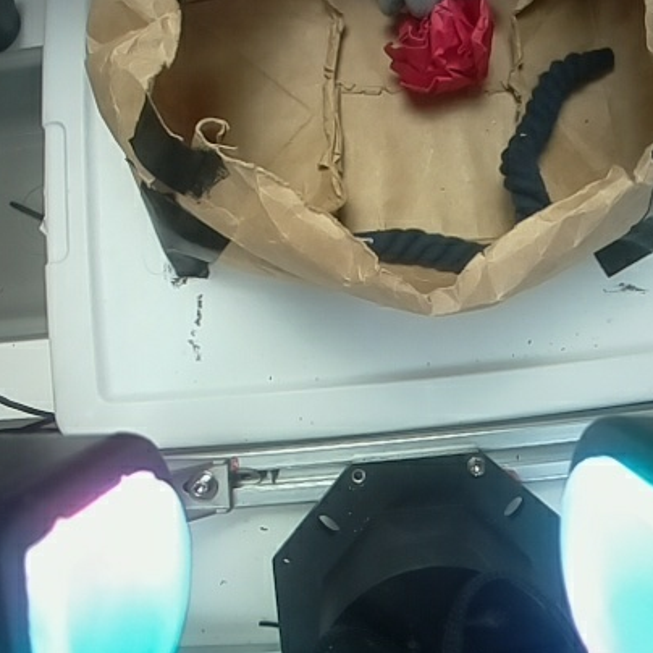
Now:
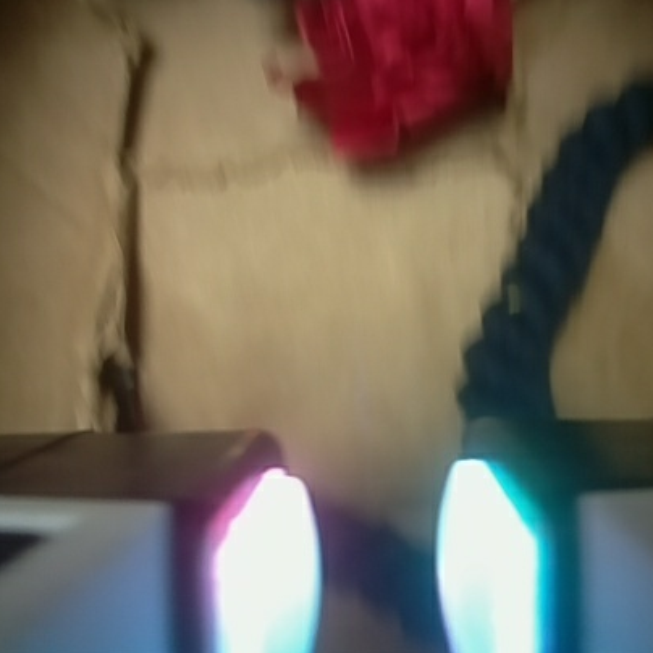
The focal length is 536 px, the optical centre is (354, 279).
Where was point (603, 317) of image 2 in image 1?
[554, 158]
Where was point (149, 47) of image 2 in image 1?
[344, 27]
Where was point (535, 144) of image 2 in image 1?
[525, 81]
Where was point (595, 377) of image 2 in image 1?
[550, 184]
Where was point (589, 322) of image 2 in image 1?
[548, 160]
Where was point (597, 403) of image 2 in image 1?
[551, 195]
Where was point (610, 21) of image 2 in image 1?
[559, 28]
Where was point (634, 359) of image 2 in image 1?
[568, 177]
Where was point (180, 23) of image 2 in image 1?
[359, 17]
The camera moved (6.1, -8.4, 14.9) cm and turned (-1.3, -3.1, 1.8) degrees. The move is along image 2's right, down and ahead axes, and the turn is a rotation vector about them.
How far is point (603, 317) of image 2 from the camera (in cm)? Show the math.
Same point in image 1: (554, 158)
Lens distortion: small
Without the rotation = (554, 158) rotated by (1.3, 3.1, -1.8) degrees = (585, 135)
Parallax in y = 135 − 317 = -182 px
Pixels from centre = 135 − 279 = -144 px
Depth = (focal length × move down − pixels from centre × move ahead) ÷ parallax = (536 × (-8.4) − (-144) × 14.9) ÷ (-182) = (-4502.4 − (-2145.6)) ÷ (-182) = -2356.8 ÷ (-182) = 12.9 cm
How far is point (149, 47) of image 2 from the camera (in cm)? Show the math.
Same point in image 1: (344, 27)
Lens distortion: small
Without the rotation = (344, 27) rotated by (1.3, 3.1, -1.8) degrees = (365, 12)
Parallax in x = 365 − 149 = 216 px
Pixels from centre = 365 − 354 = 11 px
Depth = (focal length × move right − pixels from centre × move ahead) ÷ parallax = (536 × 6.1 − 11 × 14.9) ÷ 216 = (3269.6 − 163.9) ÷ 216 = 3105.7 ÷ 216 = 14.4 cm
